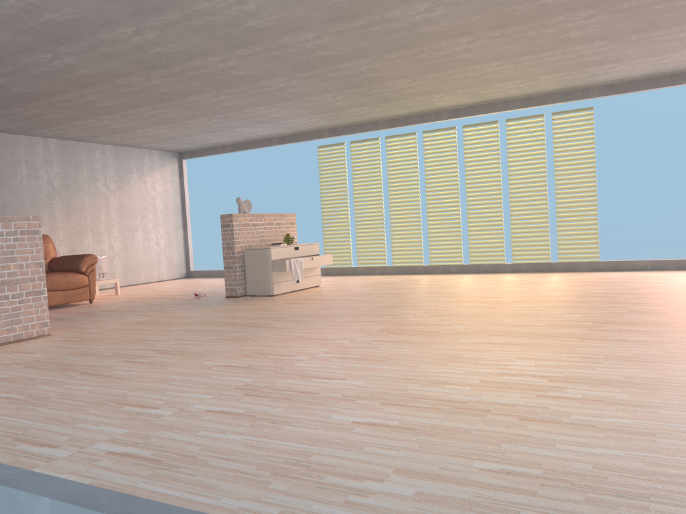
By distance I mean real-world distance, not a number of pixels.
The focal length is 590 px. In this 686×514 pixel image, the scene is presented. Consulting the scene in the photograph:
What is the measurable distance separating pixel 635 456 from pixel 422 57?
491 centimetres

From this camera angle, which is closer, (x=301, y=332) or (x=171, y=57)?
(x=301, y=332)

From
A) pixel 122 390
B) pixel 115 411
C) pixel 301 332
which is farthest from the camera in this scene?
pixel 301 332

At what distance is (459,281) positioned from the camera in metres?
7.84

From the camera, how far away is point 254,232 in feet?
25.6

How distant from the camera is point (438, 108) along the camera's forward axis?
28.6 feet

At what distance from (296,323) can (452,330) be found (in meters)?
1.42

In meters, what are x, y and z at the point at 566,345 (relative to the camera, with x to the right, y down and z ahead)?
(1.35, 0.53, 3.60)

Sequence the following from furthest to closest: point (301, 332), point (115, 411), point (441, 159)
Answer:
point (441, 159)
point (301, 332)
point (115, 411)

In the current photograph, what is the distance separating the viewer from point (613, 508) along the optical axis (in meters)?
1.58

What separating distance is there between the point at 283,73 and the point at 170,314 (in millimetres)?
2812

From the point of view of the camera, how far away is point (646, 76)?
7487mm

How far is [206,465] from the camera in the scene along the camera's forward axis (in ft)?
6.70

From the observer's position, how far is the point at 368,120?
9.35 metres

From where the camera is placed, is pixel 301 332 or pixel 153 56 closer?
pixel 301 332

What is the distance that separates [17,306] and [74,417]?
2.75 m

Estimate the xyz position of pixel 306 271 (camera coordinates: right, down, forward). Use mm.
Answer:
(-492, 194, 8006)

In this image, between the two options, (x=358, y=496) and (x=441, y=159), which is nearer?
(x=358, y=496)

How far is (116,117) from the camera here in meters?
8.01

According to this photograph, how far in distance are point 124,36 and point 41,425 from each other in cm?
345

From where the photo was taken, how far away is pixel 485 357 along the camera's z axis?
3.41 metres

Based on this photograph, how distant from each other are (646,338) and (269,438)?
2.54 m

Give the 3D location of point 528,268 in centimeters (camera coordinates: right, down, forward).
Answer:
(265, 16, 851)
